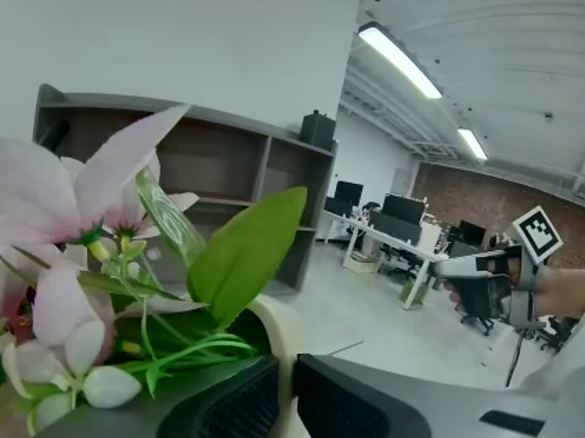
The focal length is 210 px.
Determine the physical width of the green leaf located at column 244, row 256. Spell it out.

three centimetres

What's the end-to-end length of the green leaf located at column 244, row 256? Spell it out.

eight centimetres

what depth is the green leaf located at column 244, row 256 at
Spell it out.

ten centimetres

